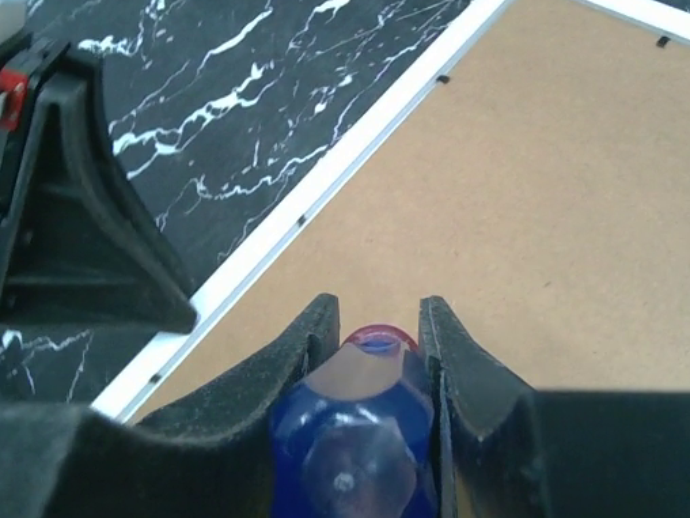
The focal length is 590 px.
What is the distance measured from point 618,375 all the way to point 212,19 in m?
0.34

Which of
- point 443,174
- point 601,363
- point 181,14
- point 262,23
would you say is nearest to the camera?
point 601,363

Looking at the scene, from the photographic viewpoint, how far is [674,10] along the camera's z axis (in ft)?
0.90

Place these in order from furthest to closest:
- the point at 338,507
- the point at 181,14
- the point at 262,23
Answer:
the point at 181,14 > the point at 262,23 > the point at 338,507

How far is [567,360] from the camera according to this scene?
0.742 feet

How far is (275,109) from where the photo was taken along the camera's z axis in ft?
1.14

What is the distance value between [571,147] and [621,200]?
0.04m

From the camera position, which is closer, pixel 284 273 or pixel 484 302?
pixel 484 302

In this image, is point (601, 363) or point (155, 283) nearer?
point (601, 363)

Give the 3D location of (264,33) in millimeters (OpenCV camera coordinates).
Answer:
(-51, -144, 379)

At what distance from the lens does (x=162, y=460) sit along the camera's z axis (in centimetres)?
4.7

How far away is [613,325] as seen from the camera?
0.740 ft

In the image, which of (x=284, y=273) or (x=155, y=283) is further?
(x=284, y=273)

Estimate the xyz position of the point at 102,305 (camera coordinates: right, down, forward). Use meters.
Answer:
(-0.101, 0.019, 0.260)

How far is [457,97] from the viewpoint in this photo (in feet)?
0.97

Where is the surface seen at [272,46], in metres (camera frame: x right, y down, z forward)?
(-0.045, -0.133, 0.372)

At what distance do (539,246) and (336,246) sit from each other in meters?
0.10

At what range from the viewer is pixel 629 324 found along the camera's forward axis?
22.3 cm

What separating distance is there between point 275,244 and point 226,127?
10.0 cm

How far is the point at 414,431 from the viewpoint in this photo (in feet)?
0.27

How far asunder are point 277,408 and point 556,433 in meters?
0.05

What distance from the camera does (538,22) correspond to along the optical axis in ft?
0.98

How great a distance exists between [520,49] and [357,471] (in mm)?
271
